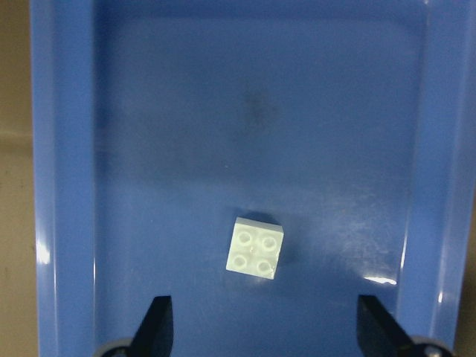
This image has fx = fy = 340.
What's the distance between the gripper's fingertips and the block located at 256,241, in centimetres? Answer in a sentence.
The block located at 256,241 is located 7 cm from the end effector's fingertips.
